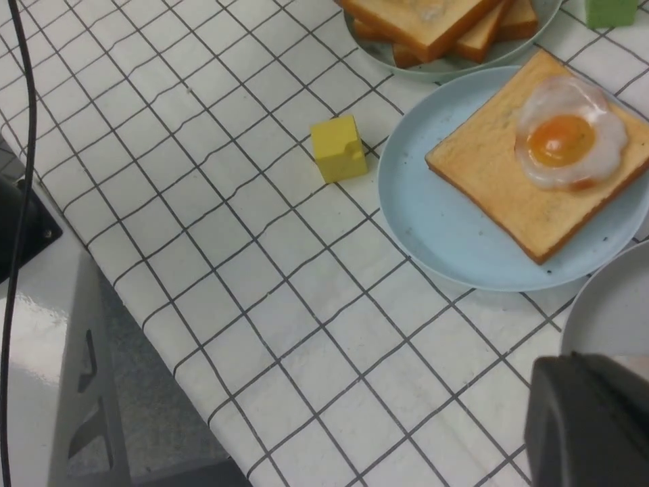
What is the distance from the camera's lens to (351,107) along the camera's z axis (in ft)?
1.71

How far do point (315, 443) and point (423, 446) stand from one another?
7.0 centimetres

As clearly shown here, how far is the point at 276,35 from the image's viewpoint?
1.910ft

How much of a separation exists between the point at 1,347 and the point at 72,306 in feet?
0.19

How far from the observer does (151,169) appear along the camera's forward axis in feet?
1.78

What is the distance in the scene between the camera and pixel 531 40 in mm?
483

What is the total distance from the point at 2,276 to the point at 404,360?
13.77 inches

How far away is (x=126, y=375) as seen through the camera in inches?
48.26

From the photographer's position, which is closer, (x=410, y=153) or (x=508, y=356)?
(x=508, y=356)

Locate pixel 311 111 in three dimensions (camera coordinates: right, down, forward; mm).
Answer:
(-11, -114, 530)

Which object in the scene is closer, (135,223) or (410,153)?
(410,153)

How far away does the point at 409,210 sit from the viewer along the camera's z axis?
0.46 m

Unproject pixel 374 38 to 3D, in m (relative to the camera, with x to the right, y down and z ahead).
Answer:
(0.042, -0.173, 0.522)

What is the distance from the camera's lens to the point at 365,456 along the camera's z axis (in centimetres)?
38.8

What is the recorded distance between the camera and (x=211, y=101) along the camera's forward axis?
56.4 centimetres

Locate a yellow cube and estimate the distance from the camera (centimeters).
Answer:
(340, 147), 46.1 centimeters

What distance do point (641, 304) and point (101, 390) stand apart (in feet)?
1.50

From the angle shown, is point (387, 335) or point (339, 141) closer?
point (387, 335)
